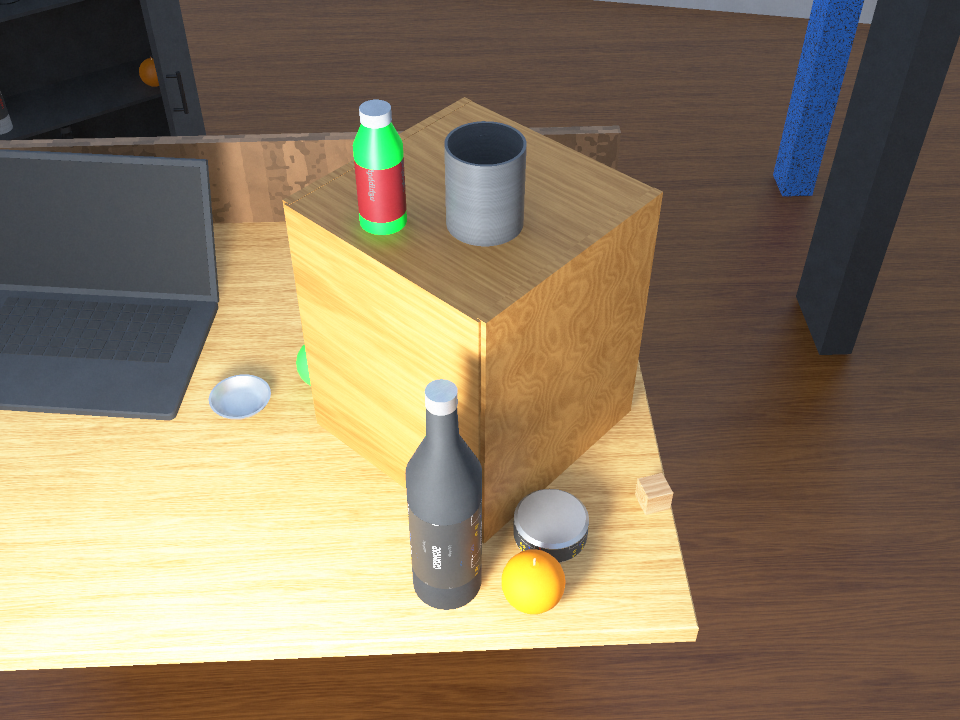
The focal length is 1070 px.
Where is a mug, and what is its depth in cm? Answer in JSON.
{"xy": [485, 189], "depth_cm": 101.7}
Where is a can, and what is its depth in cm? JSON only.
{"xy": [551, 523], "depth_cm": 119.5}
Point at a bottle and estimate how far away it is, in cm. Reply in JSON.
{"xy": [444, 506], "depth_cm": 102.9}
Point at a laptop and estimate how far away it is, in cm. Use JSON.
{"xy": [103, 282], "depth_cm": 149.9}
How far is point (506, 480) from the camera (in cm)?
118.1
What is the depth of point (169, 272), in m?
1.485
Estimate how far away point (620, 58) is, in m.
3.714
